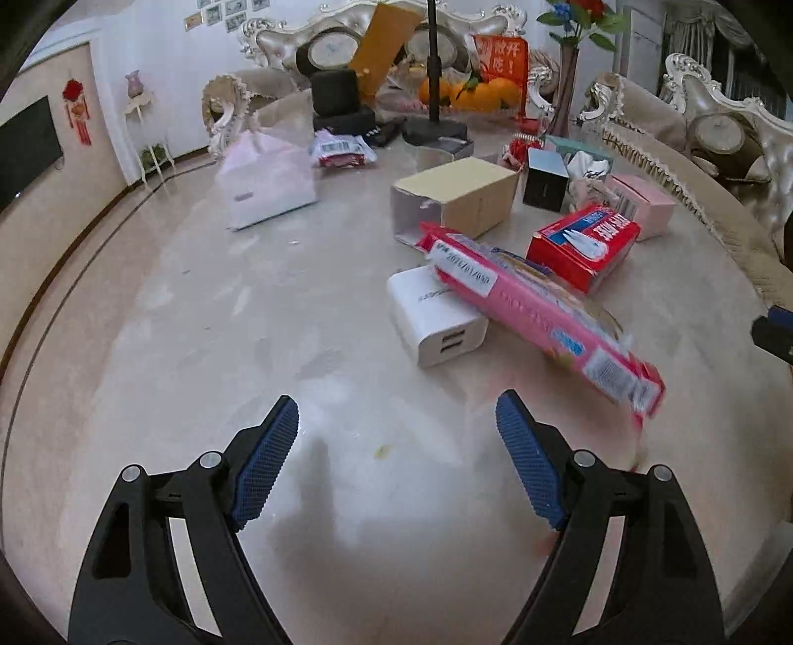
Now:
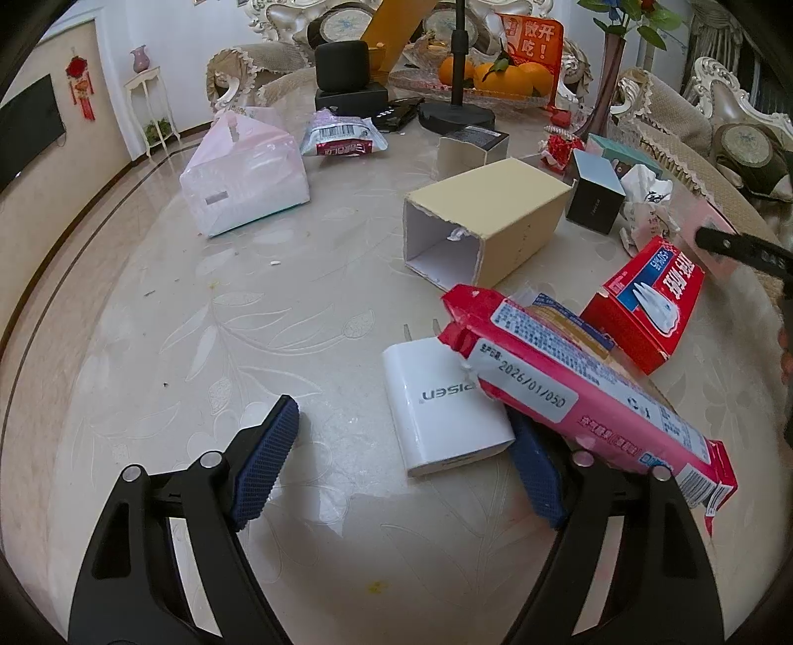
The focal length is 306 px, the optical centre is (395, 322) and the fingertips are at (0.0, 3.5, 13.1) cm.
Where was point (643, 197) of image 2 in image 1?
[582, 175]
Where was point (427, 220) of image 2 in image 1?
[407, 200]
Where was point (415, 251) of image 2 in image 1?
[400, 227]
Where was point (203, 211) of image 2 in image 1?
[233, 208]
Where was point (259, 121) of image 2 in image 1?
[274, 137]
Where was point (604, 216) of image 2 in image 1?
[554, 197]
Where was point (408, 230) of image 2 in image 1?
[394, 212]
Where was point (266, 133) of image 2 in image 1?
[282, 147]
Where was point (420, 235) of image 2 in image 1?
[403, 216]
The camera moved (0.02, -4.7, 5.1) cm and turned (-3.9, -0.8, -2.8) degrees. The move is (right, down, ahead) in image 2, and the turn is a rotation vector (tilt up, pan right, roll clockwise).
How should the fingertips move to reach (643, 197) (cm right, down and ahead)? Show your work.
Same point in image 1: (582, 175)
Lens distortion: too large to triangulate
Estimated depth ≈ 14.9 cm
Right of the camera ≈ 17.5 cm
Down from the camera ≈ -8.9 cm
From the fingertips = (right, down, depth) − fingertips = (17.5, -8.9, 14.9) − (0.0, 3.5, 13.1) = (17.5, -12.4, 1.8) cm
If I closed now, would that point be between the fingertips? no
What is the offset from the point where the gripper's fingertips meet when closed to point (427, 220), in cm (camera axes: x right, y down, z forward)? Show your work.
Same point in image 1: (407, 200)
Lens distortion: too large to triangulate
Estimated depth ≈ 15.5 cm
Right of the camera ≈ 1.7 cm
Down from the camera ≈ -5.4 cm
From the fingertips = (right, down, depth) − fingertips = (1.7, -5.4, 15.5) − (0.0, 3.5, 13.1) = (1.7, -8.9, 2.4) cm
If I closed now, would that point be between the fingertips? no
